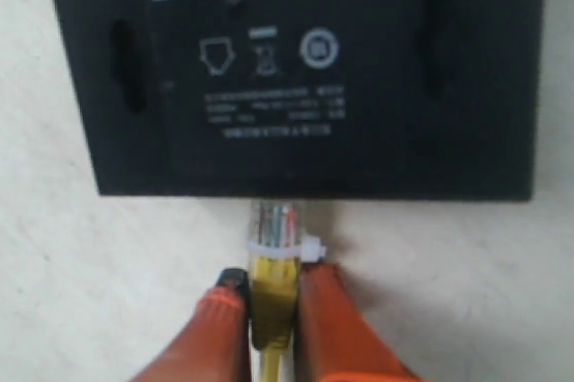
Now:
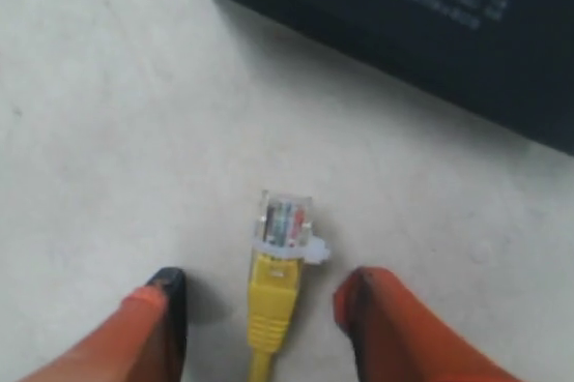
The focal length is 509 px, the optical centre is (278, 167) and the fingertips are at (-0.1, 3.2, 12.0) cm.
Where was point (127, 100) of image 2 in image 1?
[113, 233]
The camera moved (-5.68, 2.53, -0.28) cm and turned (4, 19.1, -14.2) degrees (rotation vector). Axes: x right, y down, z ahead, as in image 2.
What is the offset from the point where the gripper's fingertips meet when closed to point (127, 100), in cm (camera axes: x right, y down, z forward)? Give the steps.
Same point in image 1: (113, 233)
Lens distortion: small
With the camera's turn undone = (113, 233) rotated by (-4, -19.1, 14.2) degrees = (-127, 211)
Disparity in x = -127 - 127 = -254 px
Pixels from centre = -127 - 278 = -405 px
Depth = (focal length * move right - pixels from centre * move ahead) / disparity = (509 * (-5.68) - (-405) * (-0.28)) / (-254) = (-2891.12 - 113.4) / (-254) = -3004.52 / (-254) = 11.8 cm
Right of the camera = (x - centre x) * depth / focal length = (127 - 278) * 11.8 / 509 = -3.5 cm
Down from the camera = (y - centre y) * depth / focal length = (100 - 167) * 11.8 / 509 = -1.6 cm
From the fingertips = (right, down, depth) - fingertips = (-3.5, -1.6, 11.8) - (-0.1, 3.2, 12.0) = (-3.4, -4.8, -0.2) cm
Would closing now pinch that exact spot? no
